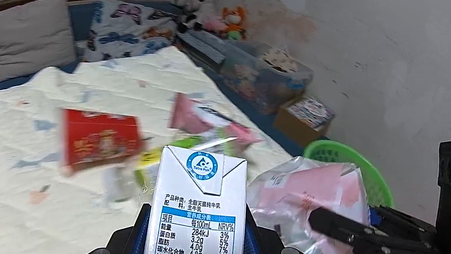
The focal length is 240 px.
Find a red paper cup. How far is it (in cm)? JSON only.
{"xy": [101, 141], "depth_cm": 29.2}
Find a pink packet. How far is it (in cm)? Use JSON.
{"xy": [193, 119], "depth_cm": 32.0}
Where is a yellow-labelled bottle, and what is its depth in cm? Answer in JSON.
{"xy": [151, 165], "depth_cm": 25.3}
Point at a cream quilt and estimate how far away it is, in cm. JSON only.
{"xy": [0, 195], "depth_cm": 24.9}
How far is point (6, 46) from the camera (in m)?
1.020
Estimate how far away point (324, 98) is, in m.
1.086
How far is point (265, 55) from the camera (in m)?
1.106
